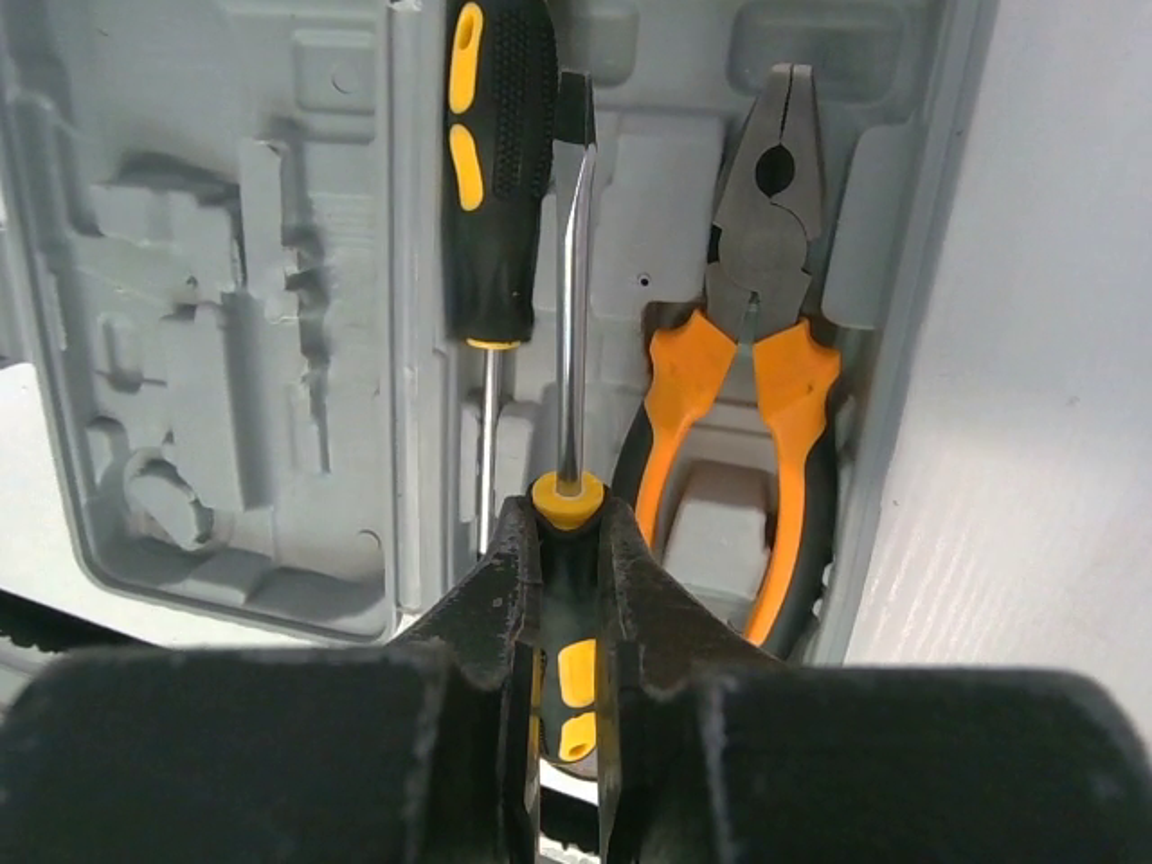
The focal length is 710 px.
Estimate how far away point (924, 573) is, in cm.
19.9
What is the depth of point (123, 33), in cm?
19.4
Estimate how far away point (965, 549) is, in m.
0.194
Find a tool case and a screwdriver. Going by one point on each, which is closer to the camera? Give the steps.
Tool case: pixel (222, 292), depth ≈ 20.5 cm
Screwdriver: pixel (501, 49), depth ≈ 15.3 cm
Depths: 15.3 < 20.5
Closer: screwdriver
